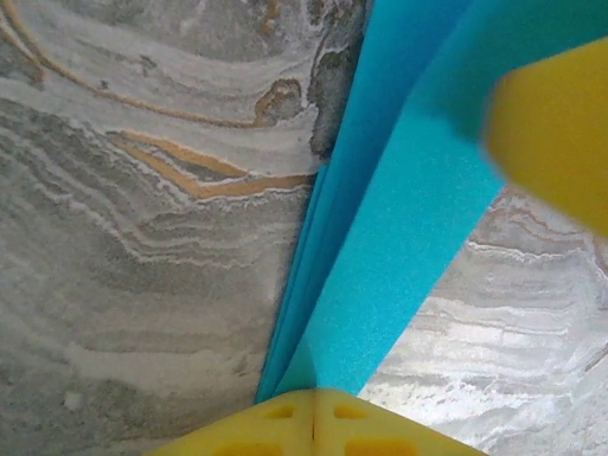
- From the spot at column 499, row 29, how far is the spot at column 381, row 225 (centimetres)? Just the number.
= 5.0
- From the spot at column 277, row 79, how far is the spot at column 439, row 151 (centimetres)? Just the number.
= 3.9
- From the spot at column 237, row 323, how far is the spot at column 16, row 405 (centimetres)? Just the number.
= 3.5
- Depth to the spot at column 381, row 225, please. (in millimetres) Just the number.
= 94
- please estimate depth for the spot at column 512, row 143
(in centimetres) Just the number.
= 6.5
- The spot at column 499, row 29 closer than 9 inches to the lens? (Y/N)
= Y.
